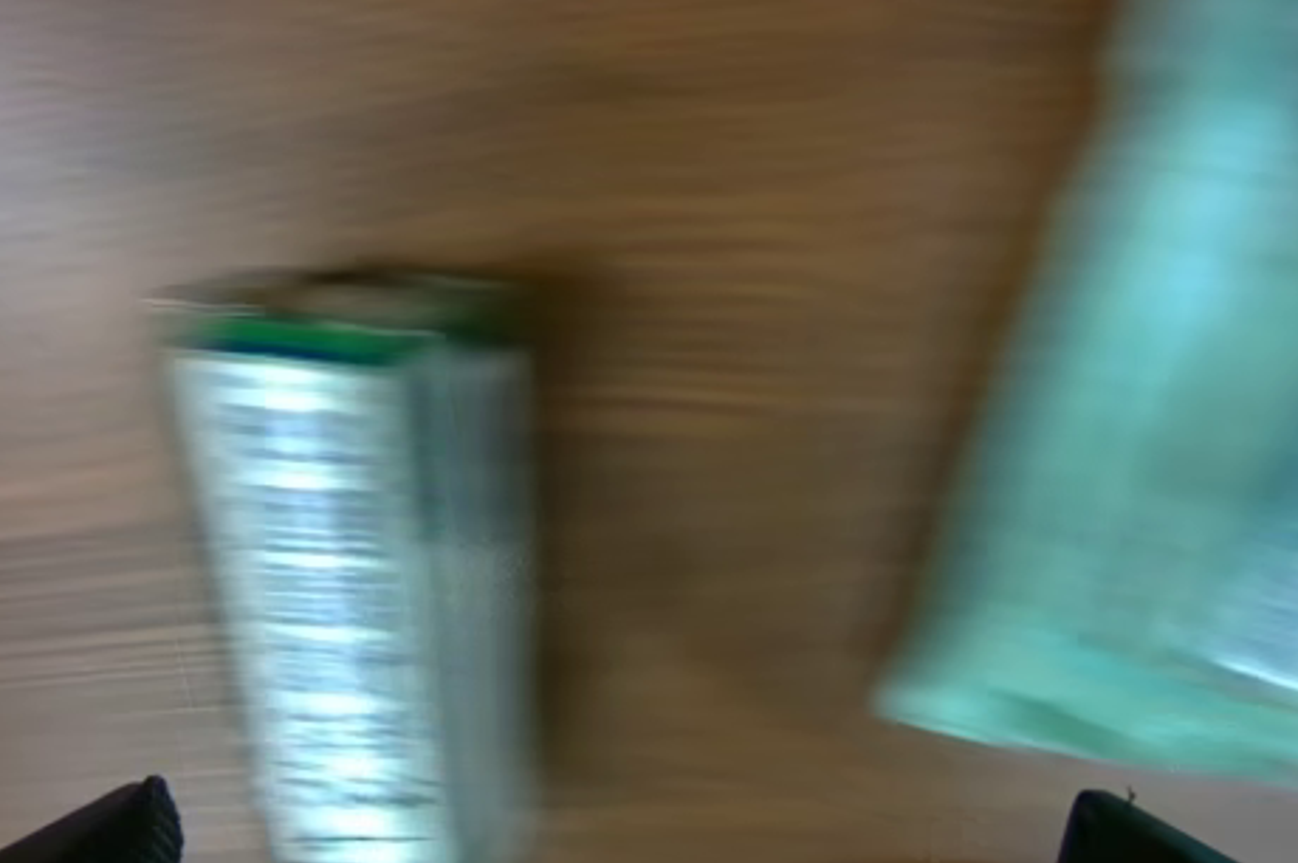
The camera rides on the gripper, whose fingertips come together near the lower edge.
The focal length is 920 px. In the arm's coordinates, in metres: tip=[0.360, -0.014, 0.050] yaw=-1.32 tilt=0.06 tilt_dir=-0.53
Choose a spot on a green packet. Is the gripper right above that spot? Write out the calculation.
Green packet: at (1211, 602)
Spot straight below the gripper: (603, 567)
Gap right in the picture ~ 0.103 m
Gap up in the picture ~ -0.006 m
Picture right, in the arm's axes = (cos(yaw), sin(yaw)) = (cos(-1.32), sin(-1.32)) = (0.248, -0.969)
Picture up, in the arm's axes = (-sin(yaw), cos(yaw)) = (0.969, 0.248)
Move = gap right * picture right + gap up * picture up = 0.103 * (0.248, -0.969) + (-0.006) * (0.969, 0.248) = (0.020, -0.101) m
Goal = tip + move = (0.360, -0.014) + (0.020, -0.101) = (0.380, -0.115) m
Distance to move = sqrt(0.020**2 + (-0.101)**2) = 0.103 m
Lined up (within 0.02 m)? 0.103 >= 0.02, so no
